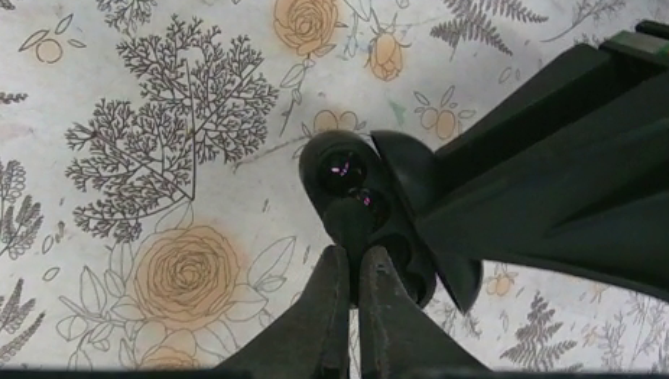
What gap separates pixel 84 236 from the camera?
21.2cm

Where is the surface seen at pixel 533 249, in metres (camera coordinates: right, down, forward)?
(0.056, 0.017, 0.173)

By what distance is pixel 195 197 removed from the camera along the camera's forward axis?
22.9 centimetres

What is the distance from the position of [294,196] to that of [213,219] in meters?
0.03

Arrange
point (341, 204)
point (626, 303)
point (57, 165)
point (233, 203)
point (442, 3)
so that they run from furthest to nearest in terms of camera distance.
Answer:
point (626, 303) → point (442, 3) → point (233, 203) → point (57, 165) → point (341, 204)

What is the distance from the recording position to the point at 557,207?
16.8 cm

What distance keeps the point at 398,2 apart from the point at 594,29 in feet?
0.41

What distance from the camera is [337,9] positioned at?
0.793 feet

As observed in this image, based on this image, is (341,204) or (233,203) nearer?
(341,204)

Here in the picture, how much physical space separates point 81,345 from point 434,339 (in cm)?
16.8

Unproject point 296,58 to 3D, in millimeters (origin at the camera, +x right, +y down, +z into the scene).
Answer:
(-14, -50, 237)

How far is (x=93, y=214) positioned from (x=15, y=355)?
0.05m

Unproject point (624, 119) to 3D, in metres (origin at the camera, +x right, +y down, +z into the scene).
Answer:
(0.074, -0.018, 0.157)

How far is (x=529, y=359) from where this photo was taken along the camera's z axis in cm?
34.0

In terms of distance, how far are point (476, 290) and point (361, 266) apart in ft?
0.23

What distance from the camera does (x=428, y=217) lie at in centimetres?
16.7

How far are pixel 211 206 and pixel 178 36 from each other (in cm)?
6.1

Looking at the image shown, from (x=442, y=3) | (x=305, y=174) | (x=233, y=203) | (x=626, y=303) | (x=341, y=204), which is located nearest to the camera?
(x=341, y=204)

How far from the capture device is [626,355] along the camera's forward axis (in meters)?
0.39

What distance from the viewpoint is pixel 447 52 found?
27.2 centimetres

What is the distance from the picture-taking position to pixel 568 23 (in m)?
0.31

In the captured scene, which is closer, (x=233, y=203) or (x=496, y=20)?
(x=233, y=203)
